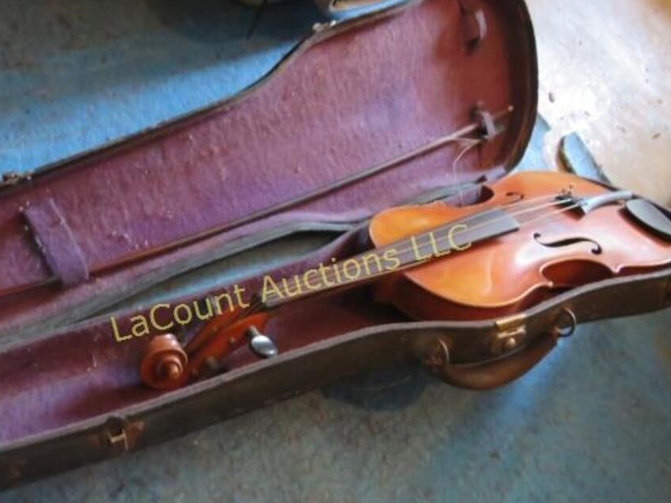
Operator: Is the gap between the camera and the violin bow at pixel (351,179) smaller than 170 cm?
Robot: Yes
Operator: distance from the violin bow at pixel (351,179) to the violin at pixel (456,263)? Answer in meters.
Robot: The distance of the violin bow at pixel (351,179) from the violin at pixel (456,263) is about 0.189 m.
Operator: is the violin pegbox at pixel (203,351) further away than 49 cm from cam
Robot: Yes
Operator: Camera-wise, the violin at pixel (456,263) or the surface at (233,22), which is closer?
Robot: Of the violin at pixel (456,263) and the surface at (233,22), the camera is closer to the violin at pixel (456,263).
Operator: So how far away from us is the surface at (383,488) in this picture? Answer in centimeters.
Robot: From the lens, the surface at (383,488) is about 124.9 cm away.
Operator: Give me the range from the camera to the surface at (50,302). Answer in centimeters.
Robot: The range from the camera to the surface at (50,302) is 123.0 cm.
